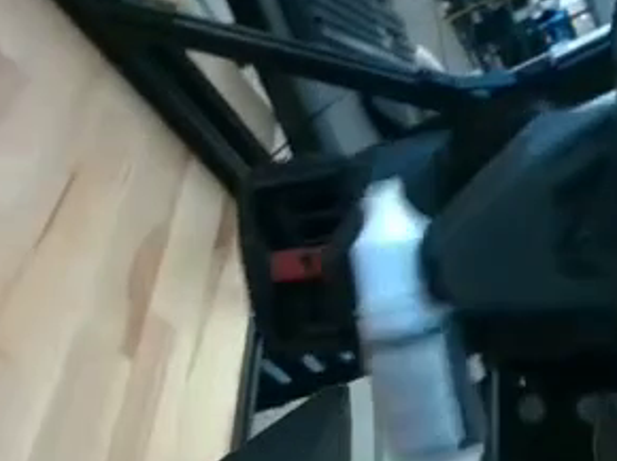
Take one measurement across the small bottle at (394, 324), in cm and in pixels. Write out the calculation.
Actual size ~ 1.5 cm
Edge pixels: (360, 332), (447, 314)
Size in the image = sqrt((447 - 360)**2 + (332 - 314)**2) = 89 px
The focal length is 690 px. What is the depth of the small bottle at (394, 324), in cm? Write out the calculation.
Depth = focal length * actual size / size in the image = 690 * 1.5 / 89 = 11.6 cm
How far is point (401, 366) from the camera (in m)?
0.118
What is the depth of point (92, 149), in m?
0.463
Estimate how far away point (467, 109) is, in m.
0.562
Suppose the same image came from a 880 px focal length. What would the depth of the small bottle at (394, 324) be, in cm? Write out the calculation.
Depth = focal length * actual size / size in the image = 880 * 1.5 / 89 = 14.8 cm
